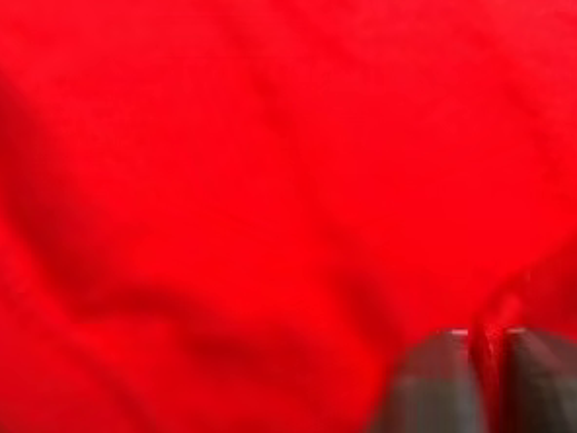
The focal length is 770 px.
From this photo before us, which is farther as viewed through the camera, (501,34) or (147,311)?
(501,34)

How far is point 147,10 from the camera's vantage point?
0.644 feet

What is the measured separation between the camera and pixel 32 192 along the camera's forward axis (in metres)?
0.148

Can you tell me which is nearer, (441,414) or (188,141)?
(441,414)

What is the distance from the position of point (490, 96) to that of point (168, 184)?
0.396ft

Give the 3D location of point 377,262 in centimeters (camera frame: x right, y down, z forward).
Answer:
(2.0, 1.0, 17.4)

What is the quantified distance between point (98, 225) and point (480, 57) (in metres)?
0.152

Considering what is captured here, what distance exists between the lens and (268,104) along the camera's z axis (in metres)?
0.194

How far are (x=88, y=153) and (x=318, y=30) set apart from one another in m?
0.092

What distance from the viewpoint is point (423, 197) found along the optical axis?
7.80 inches

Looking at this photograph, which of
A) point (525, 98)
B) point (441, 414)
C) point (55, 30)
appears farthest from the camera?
point (525, 98)

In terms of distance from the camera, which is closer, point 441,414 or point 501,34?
point 441,414

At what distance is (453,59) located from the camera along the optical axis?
0.245m

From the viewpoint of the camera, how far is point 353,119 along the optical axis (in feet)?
0.680

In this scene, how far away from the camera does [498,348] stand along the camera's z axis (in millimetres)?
91

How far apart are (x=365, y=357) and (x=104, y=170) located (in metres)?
0.062

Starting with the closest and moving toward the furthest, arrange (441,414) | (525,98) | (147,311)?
(441,414)
(147,311)
(525,98)

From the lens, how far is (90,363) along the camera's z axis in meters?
0.130

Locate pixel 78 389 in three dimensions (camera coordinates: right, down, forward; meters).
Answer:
(-0.033, 0.028, 0.127)

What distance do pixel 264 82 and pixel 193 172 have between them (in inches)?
1.59

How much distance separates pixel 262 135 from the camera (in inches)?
7.34

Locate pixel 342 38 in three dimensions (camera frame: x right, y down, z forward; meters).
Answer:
(0.016, -0.051, 0.230)
